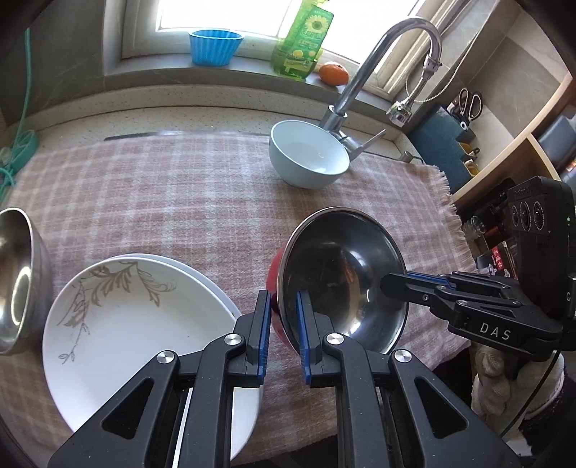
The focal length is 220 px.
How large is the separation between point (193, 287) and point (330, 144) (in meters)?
0.26

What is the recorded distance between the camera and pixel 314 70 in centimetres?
45.0

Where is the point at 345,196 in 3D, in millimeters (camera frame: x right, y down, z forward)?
(95, -64, 328)

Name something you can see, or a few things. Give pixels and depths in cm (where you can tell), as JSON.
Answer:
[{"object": "pale blue bowl", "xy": [309, 158], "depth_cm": 30.3}, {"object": "green detergent bottle", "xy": [302, 44]}, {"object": "plain steel bowl", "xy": [18, 281]}, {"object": "chrome tap", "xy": [378, 54]}, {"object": "orange", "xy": [332, 74], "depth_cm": 40.3}, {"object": "pink checked cloth", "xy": [188, 193], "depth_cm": 24.1}]

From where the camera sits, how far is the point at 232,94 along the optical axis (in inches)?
14.72

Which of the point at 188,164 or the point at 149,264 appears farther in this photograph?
the point at 188,164

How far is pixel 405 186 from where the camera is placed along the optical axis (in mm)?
421

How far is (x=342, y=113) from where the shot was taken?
32.1 centimetres

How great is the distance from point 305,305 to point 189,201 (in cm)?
19.4

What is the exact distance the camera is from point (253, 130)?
15.23 inches

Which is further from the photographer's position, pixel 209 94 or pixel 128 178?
pixel 209 94

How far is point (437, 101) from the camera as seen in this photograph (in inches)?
17.20

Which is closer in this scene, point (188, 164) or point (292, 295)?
point (292, 295)

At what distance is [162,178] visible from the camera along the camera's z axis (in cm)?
24.0

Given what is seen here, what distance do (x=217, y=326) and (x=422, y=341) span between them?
29.6 centimetres

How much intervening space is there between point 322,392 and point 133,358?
0.614ft

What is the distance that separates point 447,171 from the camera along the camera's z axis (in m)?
0.47

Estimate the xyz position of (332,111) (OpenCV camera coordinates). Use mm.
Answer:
(81, -213, 320)
